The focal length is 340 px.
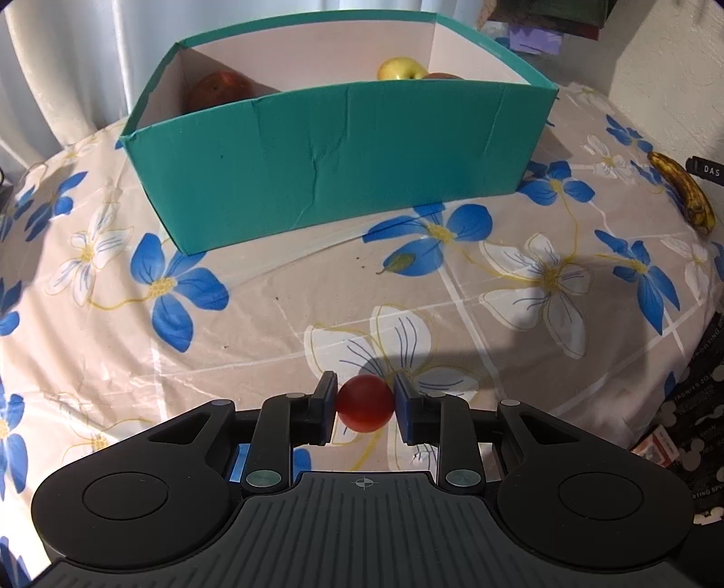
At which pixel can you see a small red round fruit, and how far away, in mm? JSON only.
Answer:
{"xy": [364, 401], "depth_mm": 128}

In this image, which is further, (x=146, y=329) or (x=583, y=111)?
(x=583, y=111)

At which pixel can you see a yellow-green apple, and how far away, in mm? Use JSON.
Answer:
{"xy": [402, 70], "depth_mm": 283}

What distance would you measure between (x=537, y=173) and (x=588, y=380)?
0.679 feet

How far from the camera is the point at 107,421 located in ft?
0.527

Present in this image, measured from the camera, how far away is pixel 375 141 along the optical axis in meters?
0.187

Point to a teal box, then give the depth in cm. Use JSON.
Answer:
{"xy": [335, 154], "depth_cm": 18.8}

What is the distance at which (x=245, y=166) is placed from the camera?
176 millimetres

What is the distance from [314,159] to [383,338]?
0.114m

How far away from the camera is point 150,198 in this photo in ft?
0.561

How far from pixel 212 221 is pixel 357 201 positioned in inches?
3.97

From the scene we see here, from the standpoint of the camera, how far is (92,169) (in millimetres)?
283

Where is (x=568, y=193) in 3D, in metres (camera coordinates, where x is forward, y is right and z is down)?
(0.279, 0.203, -0.105)

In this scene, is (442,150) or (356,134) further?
(442,150)

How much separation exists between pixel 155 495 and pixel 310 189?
7.57 inches

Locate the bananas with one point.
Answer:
[686, 195]

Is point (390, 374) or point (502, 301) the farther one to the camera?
point (502, 301)

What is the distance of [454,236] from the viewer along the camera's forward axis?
0.241 meters

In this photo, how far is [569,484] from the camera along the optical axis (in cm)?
5.3

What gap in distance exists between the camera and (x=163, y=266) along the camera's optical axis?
220 mm

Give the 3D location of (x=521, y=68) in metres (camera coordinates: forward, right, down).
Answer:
(0.206, 0.129, -0.187)

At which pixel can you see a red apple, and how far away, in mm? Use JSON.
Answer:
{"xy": [217, 88], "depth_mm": 253}
